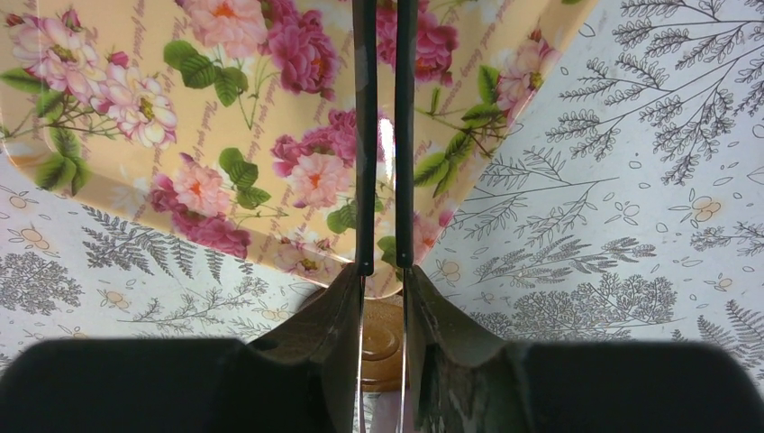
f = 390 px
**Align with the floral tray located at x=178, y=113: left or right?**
Left

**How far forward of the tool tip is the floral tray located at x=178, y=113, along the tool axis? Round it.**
8 centimetres

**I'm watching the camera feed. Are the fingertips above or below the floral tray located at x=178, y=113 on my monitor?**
Below

